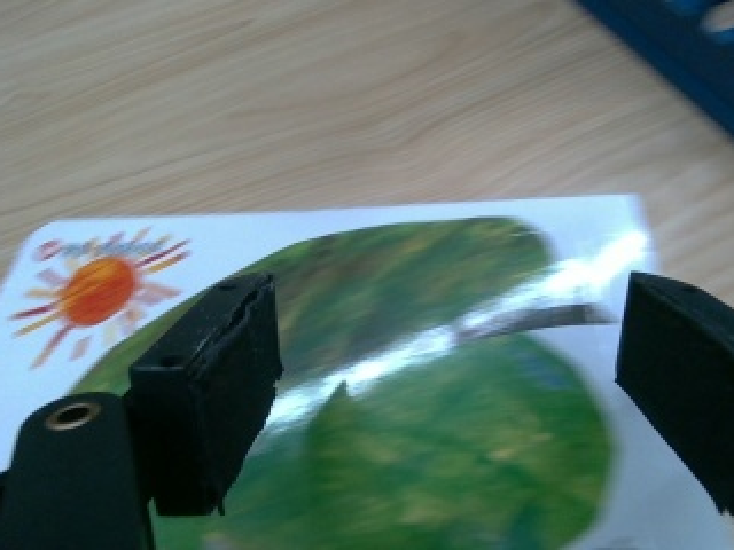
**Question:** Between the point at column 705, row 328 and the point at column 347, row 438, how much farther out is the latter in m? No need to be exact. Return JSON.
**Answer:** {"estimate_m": 0.04}

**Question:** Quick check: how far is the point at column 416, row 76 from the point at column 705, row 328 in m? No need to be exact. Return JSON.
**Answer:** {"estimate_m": 0.15}

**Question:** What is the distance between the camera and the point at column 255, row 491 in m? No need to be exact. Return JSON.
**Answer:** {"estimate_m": 0.11}

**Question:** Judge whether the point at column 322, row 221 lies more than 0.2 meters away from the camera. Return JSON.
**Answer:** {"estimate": false}

